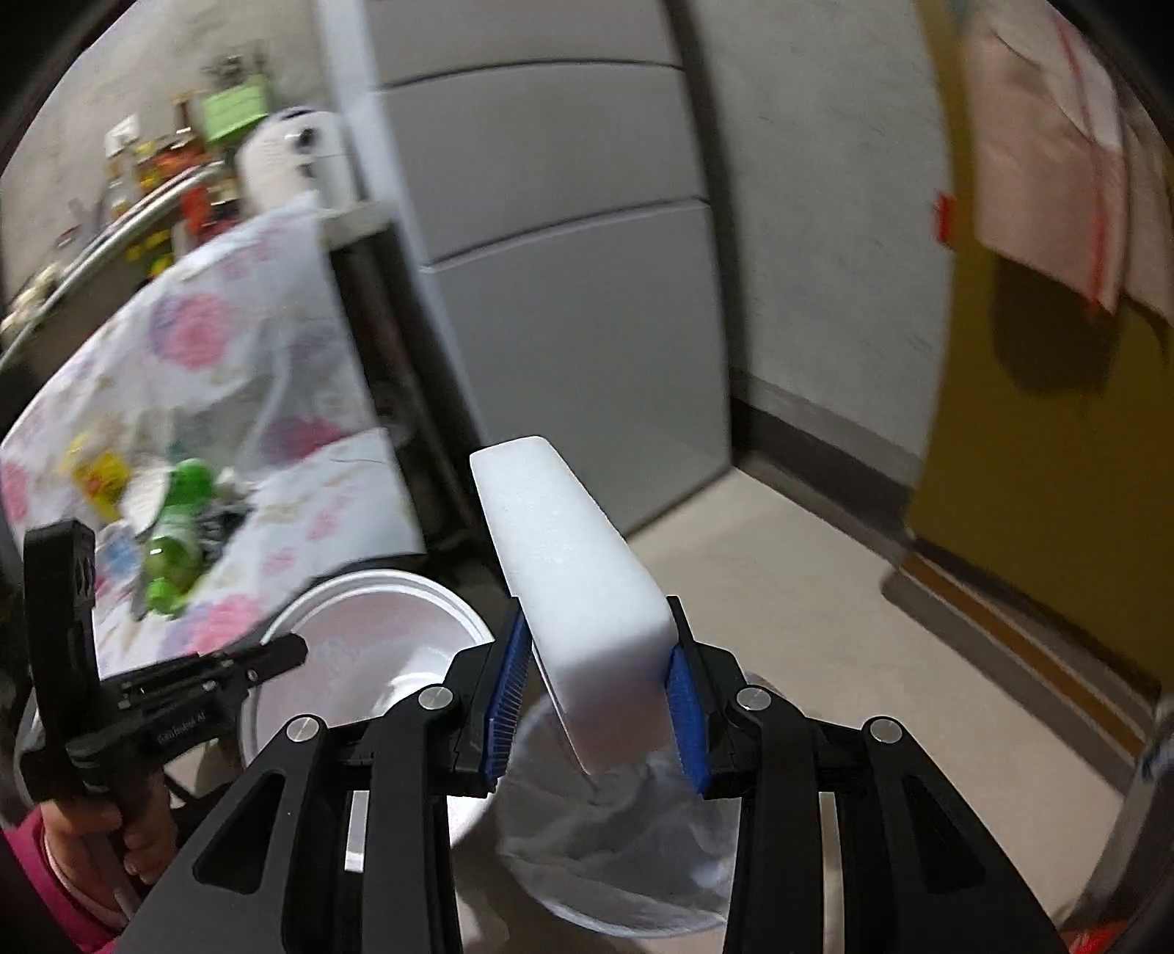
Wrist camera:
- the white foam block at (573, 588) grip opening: 3.3 centimetres
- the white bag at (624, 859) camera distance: 33.8 centimetres
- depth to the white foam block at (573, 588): 11.2 centimetres
